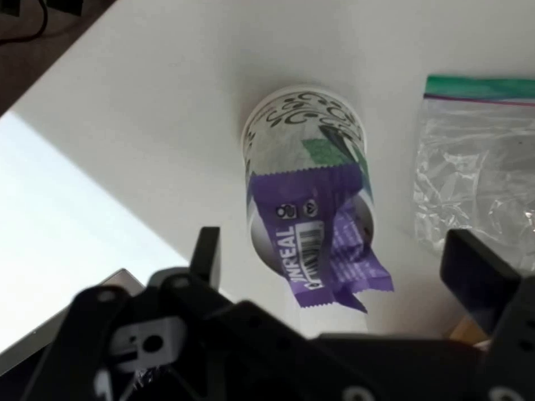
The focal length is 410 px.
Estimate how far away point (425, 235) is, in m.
0.329
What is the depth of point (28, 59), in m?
1.202
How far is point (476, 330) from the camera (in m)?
0.349
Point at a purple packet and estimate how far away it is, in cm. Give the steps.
Pixel: (314, 238)
Opposite edges: (302, 170), (339, 303)
Size in pixels = √((339 - 302)² + (303 - 170)²) = 138 px
Real size ≈ 6.1 cm
Distance = focal length × real size / size in pixels = 410 × 6.1 / 138 = 18.1 cm
